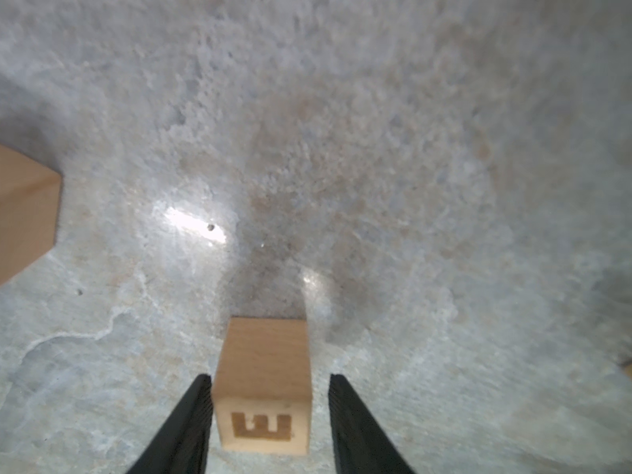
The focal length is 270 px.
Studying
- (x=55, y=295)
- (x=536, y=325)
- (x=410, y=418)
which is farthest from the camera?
(x=410, y=418)

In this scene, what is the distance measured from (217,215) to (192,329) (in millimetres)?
49

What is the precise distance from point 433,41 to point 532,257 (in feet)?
0.23

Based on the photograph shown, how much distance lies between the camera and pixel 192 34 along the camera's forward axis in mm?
59

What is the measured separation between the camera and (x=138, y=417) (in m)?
0.13

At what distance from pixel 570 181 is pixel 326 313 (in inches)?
3.11

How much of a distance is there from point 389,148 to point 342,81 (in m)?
0.02

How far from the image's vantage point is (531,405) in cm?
13.2

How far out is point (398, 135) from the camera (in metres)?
0.07

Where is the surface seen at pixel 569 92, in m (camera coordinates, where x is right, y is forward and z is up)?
(0.059, 0.074, 0.032)

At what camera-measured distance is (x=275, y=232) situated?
0.276ft

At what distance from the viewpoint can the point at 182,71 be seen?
62 mm

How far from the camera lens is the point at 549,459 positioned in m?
0.15

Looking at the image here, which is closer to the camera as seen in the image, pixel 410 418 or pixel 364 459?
pixel 364 459

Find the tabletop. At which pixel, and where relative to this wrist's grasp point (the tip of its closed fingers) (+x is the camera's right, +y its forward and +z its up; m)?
(323,164), offset (0.016, -0.018, 0.070)

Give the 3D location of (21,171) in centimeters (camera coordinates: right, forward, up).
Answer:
(-8.0, 6.1, 1.7)

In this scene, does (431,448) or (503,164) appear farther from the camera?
(431,448)

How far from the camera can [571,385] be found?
0.13 meters
